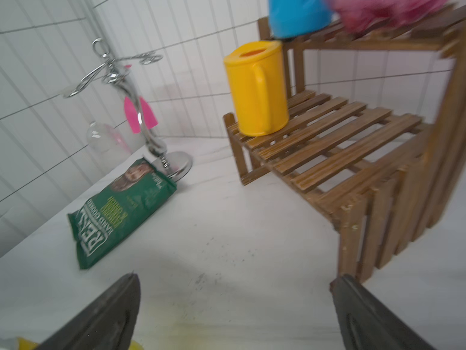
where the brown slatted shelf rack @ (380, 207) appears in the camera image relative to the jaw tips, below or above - above
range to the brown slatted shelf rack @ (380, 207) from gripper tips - 18.2 cm
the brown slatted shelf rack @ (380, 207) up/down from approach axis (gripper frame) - 3.6 cm down
